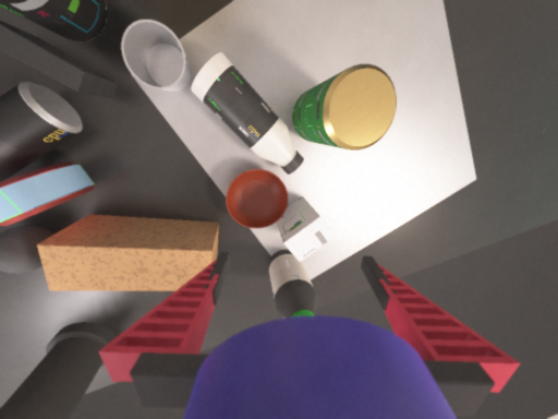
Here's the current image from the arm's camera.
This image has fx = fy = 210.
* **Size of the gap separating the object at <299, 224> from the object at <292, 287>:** 1.2 in
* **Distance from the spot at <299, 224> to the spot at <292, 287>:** 3.2 in
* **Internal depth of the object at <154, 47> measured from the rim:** 1.6 in
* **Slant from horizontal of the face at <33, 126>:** 26°
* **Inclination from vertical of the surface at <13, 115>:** 87°
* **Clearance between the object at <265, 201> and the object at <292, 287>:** 2.5 in
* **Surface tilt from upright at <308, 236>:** 90°
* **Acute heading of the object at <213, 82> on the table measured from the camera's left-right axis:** 46°
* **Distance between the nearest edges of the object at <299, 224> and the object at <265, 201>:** 0.2 in
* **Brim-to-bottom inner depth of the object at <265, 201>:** 1.1 in
